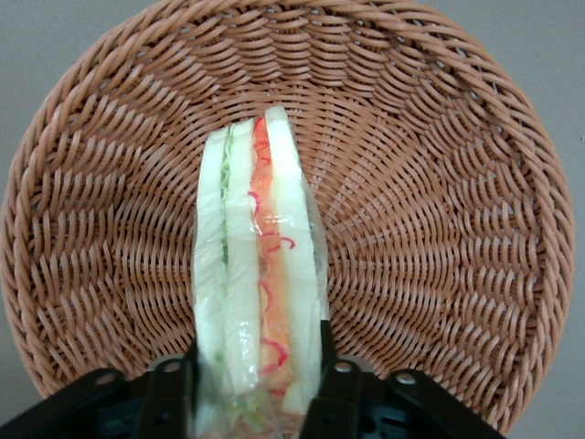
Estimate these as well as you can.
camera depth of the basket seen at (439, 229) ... 21.6 centimeters
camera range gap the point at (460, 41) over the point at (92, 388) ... 5.9 centimeters
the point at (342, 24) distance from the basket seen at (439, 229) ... 12.7 centimeters
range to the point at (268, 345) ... 12.5 centimeters
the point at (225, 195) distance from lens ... 15.1 centimeters
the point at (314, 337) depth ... 13.1 centimeters
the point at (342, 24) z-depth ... 16.9 centimeters
